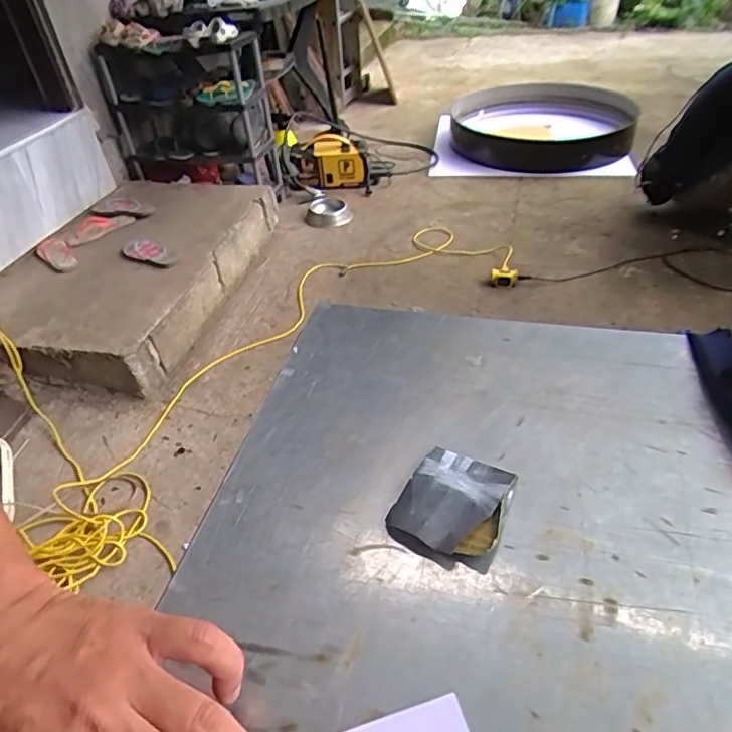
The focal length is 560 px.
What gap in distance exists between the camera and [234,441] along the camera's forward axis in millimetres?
1433

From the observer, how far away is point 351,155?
8.661 feet

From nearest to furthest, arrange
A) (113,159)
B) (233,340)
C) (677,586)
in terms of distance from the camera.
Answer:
1. (677,586)
2. (233,340)
3. (113,159)

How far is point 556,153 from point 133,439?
1906 millimetres

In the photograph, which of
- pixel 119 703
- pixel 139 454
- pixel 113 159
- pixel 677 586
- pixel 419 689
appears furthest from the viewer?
pixel 113 159

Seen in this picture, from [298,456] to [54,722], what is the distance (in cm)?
19.7

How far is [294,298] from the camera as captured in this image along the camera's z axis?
197.4 cm

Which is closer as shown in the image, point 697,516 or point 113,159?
point 697,516

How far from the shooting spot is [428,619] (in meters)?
0.291

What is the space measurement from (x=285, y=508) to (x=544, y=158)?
237.0 centimetres

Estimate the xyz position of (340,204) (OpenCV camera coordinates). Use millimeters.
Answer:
(-111, -698, 2435)

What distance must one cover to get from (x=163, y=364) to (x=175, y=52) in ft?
4.566

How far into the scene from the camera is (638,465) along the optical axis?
353mm

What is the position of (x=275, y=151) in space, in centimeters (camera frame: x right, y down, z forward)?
(-42.3, -99.7, 261.6)

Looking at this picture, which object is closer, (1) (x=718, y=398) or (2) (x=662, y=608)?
(2) (x=662, y=608)

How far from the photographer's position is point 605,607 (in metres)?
0.289

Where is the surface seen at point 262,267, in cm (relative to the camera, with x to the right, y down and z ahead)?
(-39.1, -37.2, 213.7)

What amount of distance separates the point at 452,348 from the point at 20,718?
34.3 cm

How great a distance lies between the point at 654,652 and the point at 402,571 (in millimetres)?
127

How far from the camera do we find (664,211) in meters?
2.046

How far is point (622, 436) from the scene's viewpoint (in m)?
0.370

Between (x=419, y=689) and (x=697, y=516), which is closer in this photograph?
(x=419, y=689)

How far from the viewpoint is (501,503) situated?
33.1 cm
